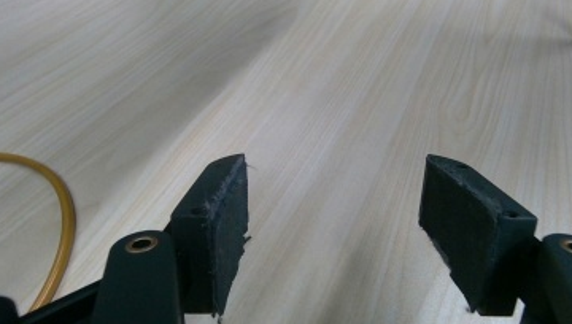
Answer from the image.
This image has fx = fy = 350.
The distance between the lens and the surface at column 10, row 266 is 176 mm.
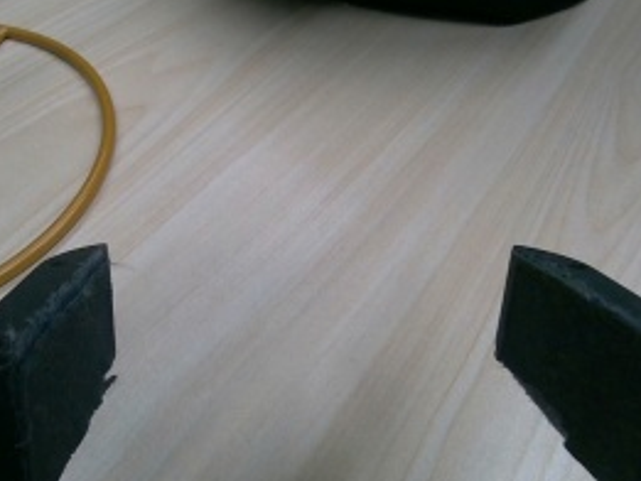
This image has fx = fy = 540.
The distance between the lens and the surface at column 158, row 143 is 202 mm.
